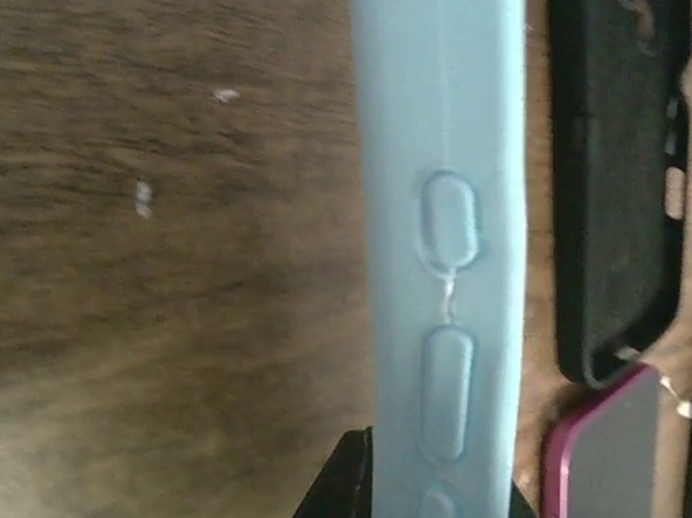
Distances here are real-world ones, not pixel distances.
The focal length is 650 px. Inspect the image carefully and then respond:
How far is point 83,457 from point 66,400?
0.011 m

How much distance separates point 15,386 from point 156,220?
0.108 ft

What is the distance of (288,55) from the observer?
0.124 metres

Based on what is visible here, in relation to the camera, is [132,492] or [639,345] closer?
[132,492]

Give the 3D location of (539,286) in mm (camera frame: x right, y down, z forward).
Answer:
(60, 8, 196)

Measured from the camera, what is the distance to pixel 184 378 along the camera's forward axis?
0.398ft

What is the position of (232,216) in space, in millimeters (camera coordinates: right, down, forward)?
(-21, -8, 122)

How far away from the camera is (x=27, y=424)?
10.5cm

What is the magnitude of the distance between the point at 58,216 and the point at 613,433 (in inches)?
7.72

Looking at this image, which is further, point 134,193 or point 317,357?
point 317,357

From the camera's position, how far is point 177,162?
0.114m

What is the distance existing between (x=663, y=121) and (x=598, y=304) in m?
0.075

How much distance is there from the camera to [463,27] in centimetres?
4.2

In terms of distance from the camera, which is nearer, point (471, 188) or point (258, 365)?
point (471, 188)

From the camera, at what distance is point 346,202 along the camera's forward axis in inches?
5.49

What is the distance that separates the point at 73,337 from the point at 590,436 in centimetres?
17.0

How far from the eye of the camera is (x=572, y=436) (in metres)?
0.205

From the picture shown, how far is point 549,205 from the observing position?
0.193 metres

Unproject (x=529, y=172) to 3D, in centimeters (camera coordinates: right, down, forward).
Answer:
(5.3, -2.5, 18.3)

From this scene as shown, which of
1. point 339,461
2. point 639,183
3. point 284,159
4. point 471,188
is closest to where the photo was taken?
point 471,188

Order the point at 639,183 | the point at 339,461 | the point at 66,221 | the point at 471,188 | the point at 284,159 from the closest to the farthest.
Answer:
the point at 471,188 → the point at 339,461 → the point at 66,221 → the point at 284,159 → the point at 639,183

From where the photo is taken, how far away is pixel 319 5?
0.418 feet

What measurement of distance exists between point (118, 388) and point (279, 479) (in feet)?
0.143
